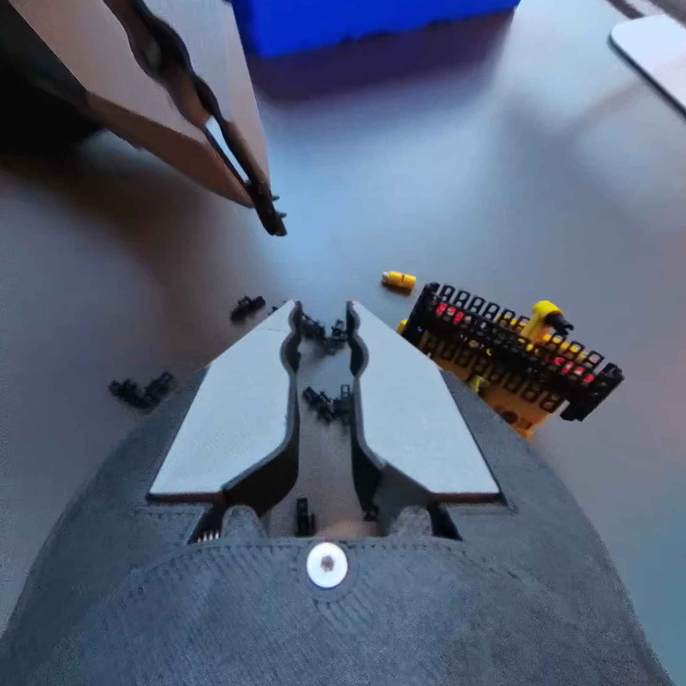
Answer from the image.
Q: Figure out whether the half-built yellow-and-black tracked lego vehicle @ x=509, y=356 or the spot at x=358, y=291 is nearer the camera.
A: The half-built yellow-and-black tracked lego vehicle @ x=509, y=356 is the nearer one.
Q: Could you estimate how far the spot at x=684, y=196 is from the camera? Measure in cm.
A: Depth: 25.5 centimetres.
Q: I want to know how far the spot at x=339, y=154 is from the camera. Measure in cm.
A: Maybe 24.8 centimetres.
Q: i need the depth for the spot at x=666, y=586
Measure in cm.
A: About 16.2 centimetres from the camera.
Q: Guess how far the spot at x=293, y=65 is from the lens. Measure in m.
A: 0.283 metres from the camera.
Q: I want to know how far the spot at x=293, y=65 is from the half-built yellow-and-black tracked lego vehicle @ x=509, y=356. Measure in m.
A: They're about 0.311 metres apart.
